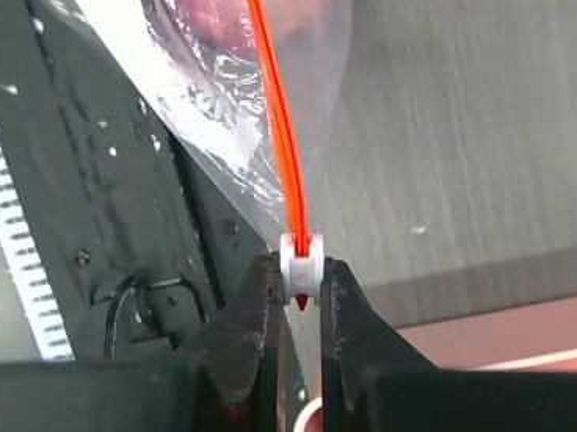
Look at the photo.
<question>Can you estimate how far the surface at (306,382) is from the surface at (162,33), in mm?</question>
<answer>About 328 mm.</answer>
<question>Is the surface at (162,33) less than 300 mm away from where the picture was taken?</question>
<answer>Yes.</answer>
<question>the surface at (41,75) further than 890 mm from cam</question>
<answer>No.</answer>
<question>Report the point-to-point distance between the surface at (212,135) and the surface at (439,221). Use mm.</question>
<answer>About 268 mm.</answer>
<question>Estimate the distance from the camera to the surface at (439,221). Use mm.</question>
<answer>About 381 mm.</answer>
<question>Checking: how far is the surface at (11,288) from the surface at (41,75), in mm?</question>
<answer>About 144 mm.</answer>
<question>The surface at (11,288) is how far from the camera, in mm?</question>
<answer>About 419 mm.</answer>
